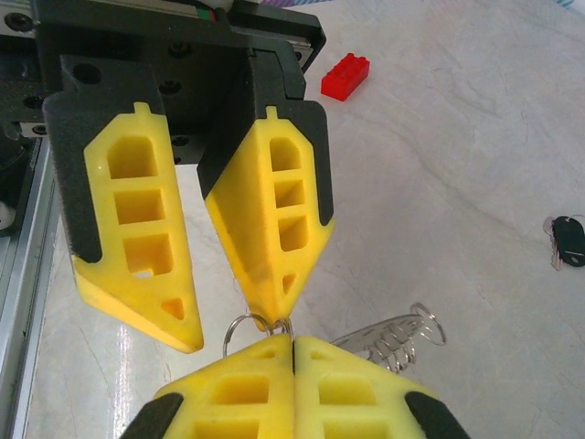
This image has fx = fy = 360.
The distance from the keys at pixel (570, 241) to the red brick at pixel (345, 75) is 27.7 cm.
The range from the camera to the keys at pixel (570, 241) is 29.5 cm.
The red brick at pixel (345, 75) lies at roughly 41.4 cm from the camera.
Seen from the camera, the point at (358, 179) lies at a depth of 34.8 cm.
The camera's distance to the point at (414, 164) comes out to 35.8 cm.
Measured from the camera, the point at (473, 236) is 30.7 cm away.
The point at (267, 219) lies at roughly 10.5 cm from the camera.
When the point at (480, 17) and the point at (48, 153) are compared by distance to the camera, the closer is the point at (48, 153).
